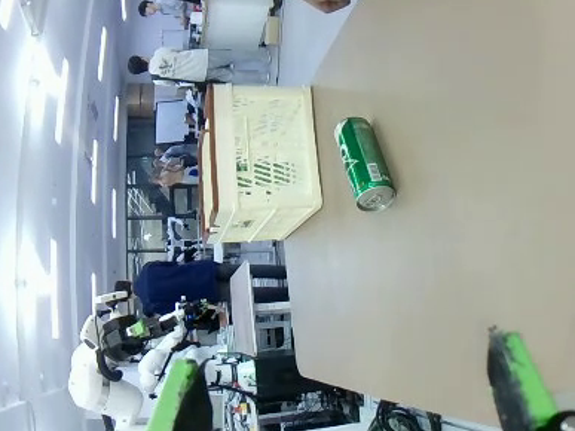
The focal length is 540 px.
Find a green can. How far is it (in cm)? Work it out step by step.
Position in the image: (364, 161)
Edge pixels: (349, 118), (380, 210)
Size in the image = sqrt((380 - 349)^2 + (210 - 118)^2) = 97 px
Physical size: about 12.9 cm
Depth = focal length * physical size / size in the image = 540 * 12.9 / 97 = 71.8 cm
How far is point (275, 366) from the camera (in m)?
3.12
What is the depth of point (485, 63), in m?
0.50
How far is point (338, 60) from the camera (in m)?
0.92
